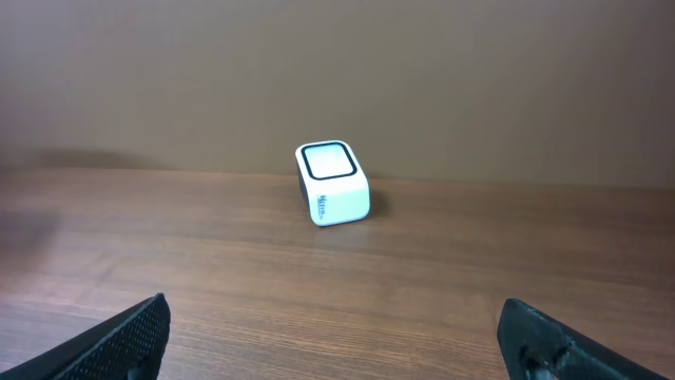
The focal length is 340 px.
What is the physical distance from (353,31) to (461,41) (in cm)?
16.2

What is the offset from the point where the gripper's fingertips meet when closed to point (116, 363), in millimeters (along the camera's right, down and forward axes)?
(-47, 3, -22)

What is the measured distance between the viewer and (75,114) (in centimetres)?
71.5

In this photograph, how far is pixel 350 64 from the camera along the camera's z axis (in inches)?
21.74

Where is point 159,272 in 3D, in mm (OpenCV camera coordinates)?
(-213, 102, 416)

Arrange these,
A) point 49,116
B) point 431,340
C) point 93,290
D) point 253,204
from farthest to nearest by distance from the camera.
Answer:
point 49,116
point 253,204
point 93,290
point 431,340

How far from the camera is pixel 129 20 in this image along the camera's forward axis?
59.6 centimetres

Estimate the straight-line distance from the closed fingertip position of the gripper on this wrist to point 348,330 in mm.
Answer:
249

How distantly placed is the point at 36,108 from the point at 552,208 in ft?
3.321

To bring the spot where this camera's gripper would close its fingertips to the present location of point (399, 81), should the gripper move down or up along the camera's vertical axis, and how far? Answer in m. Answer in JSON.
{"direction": "up", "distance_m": 0.207}

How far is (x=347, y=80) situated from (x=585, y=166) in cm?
41.1

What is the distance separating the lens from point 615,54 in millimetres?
471

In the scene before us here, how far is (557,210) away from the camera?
1.640ft

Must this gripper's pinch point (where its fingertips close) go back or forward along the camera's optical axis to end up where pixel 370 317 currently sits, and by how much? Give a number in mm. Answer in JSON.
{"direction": "forward", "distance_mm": 243}

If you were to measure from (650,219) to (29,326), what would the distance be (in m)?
0.763

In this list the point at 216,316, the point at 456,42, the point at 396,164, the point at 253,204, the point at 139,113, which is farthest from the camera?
the point at 139,113

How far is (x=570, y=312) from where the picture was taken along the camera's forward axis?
12.93 inches

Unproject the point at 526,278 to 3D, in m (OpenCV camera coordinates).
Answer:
(0.213, 0.098, 0.376)

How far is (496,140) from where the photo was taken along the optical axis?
0.559 metres

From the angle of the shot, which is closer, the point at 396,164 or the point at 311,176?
the point at 311,176

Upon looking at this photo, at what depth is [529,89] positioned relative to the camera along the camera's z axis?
0.513 metres

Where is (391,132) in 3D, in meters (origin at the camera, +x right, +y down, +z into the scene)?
(0.099, -0.097, 0.589)

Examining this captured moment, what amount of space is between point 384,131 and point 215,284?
0.365 m

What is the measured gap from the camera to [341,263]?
0.417 metres

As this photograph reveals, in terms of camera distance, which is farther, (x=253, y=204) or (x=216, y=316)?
(x=253, y=204)

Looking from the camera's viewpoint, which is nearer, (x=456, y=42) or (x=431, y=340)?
(x=431, y=340)

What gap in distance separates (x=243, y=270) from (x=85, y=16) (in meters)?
0.566
